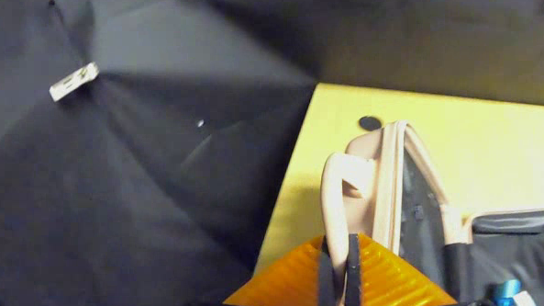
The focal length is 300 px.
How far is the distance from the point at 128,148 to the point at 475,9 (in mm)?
680

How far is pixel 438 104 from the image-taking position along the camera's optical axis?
2.000ft

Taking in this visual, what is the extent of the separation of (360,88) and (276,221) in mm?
421

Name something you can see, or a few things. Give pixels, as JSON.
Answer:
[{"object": "lid", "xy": [392, 188]}]

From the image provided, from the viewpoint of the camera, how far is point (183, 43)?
517 mm

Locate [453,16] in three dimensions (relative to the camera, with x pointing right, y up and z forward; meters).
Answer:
(0.306, 0.265, 0.392)

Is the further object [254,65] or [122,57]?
[254,65]

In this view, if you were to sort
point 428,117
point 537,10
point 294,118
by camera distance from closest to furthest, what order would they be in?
1. point 537,10
2. point 428,117
3. point 294,118

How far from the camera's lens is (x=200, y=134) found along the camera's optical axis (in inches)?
24.39

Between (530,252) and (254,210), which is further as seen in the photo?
(254,210)

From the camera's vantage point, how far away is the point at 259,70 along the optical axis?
2.057ft

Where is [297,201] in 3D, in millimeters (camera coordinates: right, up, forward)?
(39, -91, 486)

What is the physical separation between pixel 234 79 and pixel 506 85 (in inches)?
24.30

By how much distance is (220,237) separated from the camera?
69.8 centimetres

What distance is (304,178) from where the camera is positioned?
1.703 ft

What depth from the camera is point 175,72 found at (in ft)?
1.742

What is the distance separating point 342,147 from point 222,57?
315 millimetres

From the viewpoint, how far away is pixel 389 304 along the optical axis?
0.081m
